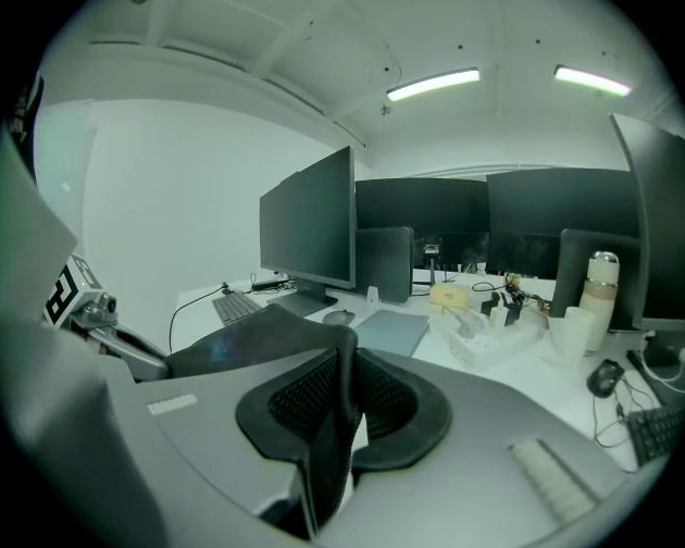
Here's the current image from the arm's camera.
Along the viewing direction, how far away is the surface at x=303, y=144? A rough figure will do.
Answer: approximately 2055 millimetres
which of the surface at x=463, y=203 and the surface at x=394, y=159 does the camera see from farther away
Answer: the surface at x=394, y=159
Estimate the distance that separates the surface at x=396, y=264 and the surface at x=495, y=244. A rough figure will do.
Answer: approximately 407 millimetres
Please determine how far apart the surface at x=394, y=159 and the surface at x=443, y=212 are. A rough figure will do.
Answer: approximately 3340 millimetres
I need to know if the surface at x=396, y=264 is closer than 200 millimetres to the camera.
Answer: no
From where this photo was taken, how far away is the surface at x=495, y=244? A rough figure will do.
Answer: approximately 464 millimetres
